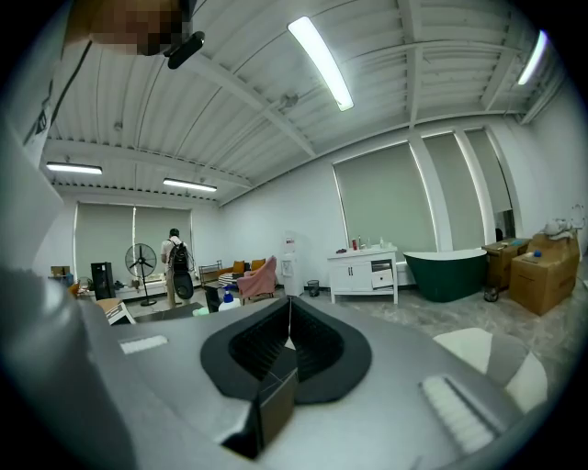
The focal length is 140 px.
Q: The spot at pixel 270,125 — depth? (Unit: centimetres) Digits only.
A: 177.2
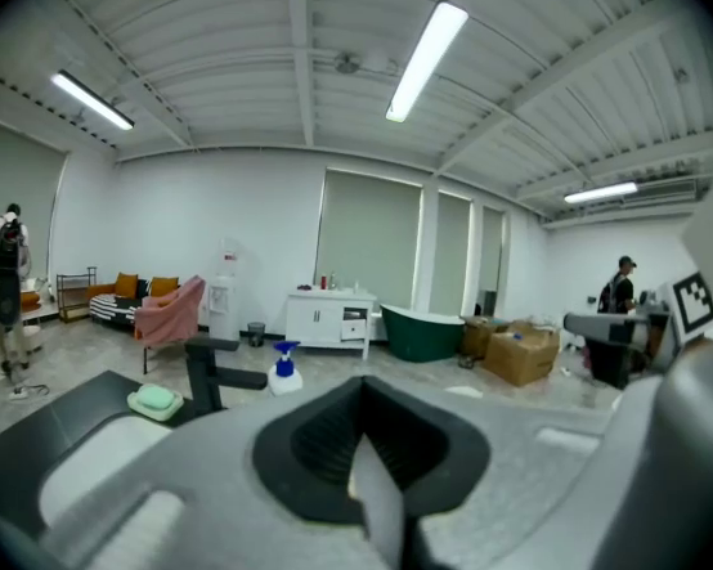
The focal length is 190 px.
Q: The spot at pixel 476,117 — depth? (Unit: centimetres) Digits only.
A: 146.2
